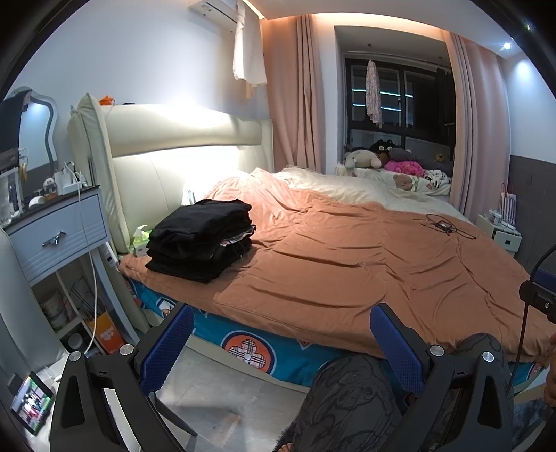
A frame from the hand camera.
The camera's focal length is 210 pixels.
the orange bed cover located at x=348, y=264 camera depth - 59.4 cm.
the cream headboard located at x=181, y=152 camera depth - 98.4 cm.
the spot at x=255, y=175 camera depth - 123.2 cm.
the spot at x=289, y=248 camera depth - 68.9 cm.
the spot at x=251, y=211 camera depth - 93.3 cm.
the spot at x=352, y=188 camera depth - 127.1 cm.
